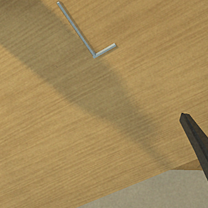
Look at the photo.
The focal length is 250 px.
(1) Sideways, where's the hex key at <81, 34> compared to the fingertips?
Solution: 3 millimeters right
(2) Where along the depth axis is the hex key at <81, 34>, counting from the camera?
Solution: Around 226 millimeters
